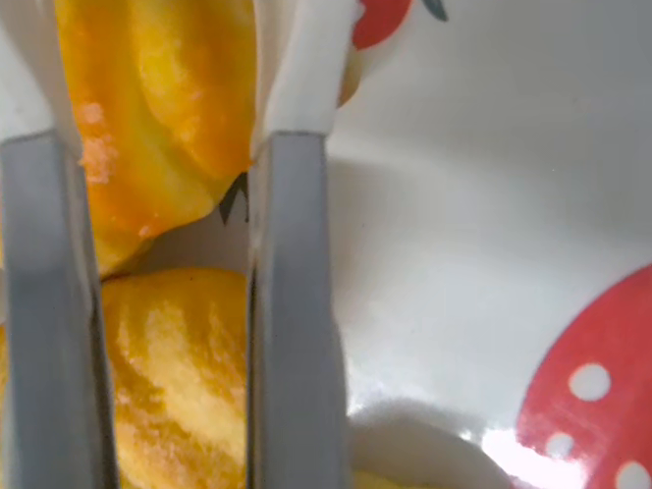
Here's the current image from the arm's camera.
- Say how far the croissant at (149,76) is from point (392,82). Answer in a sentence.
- The actual distance between the croissant at (149,76) and point (392,82) is close to 5.3 centimeters.
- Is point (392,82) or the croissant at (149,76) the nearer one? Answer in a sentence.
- Looking at point (392,82) and the croissant at (149,76), what sits nearer the lens is the croissant at (149,76).
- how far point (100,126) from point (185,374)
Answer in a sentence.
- The estimated distance from point (185,374) to point (100,126) is 4.7 centimeters.
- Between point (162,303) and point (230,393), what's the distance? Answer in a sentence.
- The 3D distance between point (162,303) and point (230,393) comes to 2.2 centimeters.
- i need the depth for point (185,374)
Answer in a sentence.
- In camera coordinates, point (185,374) has a depth of 12.6 centimeters.
